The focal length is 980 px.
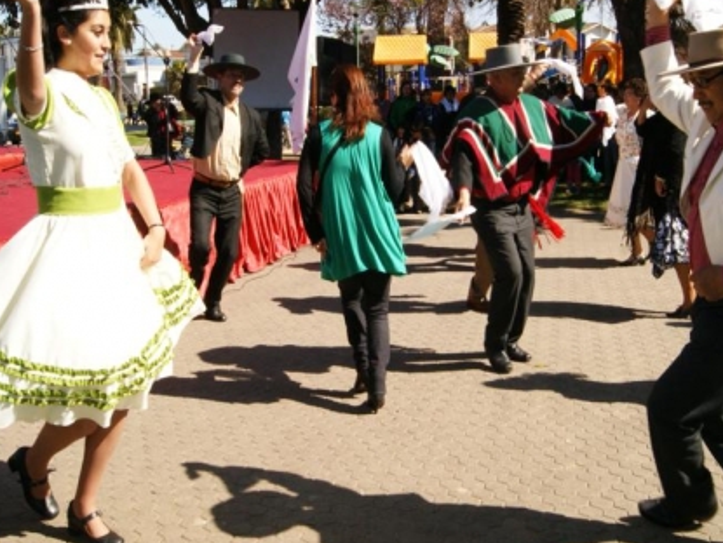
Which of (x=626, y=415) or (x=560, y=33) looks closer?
(x=626, y=415)

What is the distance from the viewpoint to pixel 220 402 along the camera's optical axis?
5599 mm

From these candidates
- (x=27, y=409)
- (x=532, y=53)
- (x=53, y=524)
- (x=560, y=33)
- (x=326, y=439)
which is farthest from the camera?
(x=560, y=33)

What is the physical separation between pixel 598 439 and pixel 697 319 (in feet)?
5.14

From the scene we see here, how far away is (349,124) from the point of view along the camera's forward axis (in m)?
5.31

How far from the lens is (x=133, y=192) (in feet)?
12.1

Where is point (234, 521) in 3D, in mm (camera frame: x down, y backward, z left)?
(1003, -4020, 510)

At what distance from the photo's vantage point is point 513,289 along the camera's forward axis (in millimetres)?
5934

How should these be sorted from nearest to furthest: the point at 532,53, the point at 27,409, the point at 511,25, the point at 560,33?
the point at 27,409, the point at 532,53, the point at 511,25, the point at 560,33

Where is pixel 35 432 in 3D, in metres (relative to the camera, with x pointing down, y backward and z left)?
(0.79, -4.93, 1.61)

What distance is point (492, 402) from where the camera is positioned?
5.51m

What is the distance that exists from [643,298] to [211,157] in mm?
3798

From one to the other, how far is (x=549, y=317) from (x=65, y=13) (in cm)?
502

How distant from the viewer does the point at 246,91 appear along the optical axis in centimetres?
2018

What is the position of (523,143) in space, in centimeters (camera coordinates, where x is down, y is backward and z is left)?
(-79, -595, -100)

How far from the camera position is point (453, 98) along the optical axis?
1652 centimetres

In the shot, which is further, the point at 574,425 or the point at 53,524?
the point at 574,425

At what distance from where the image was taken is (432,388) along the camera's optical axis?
5.79 meters

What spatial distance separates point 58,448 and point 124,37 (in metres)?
54.6

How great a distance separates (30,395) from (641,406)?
3428 millimetres

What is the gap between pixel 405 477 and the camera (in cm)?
443

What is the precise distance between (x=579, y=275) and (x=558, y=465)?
4.96 metres
